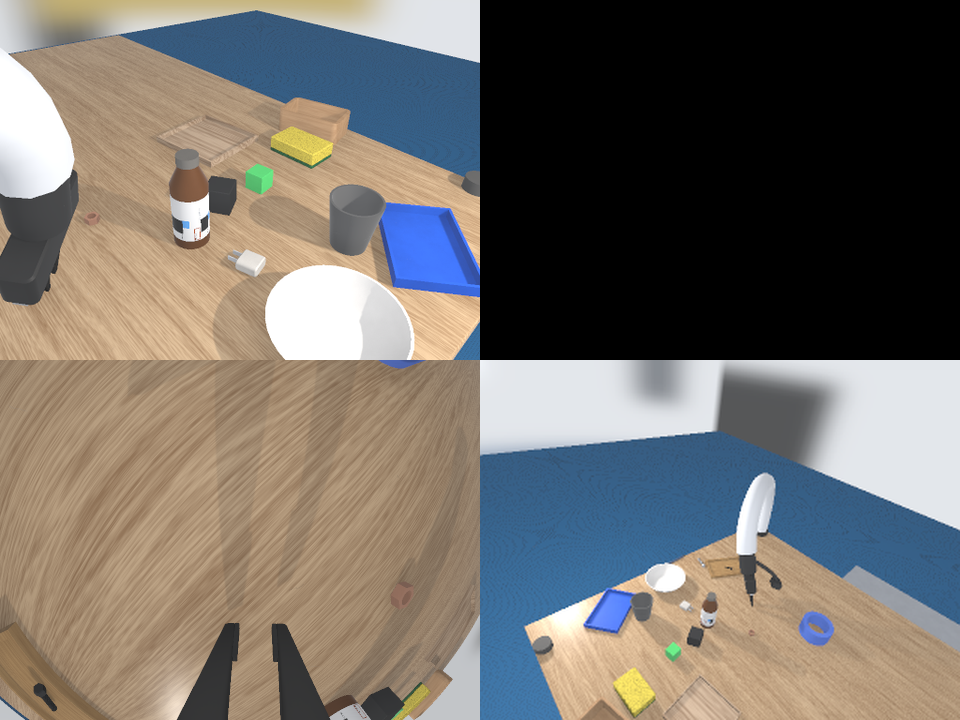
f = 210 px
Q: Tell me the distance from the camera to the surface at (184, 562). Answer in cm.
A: 9.6
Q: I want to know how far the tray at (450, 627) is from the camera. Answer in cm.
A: 18.9
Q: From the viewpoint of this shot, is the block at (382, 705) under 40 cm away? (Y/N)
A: Y.
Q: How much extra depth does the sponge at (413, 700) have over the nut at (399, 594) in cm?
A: 10.3
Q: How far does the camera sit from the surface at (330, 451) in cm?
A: 9.4
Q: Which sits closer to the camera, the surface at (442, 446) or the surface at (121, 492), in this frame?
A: surface at (121, 492)
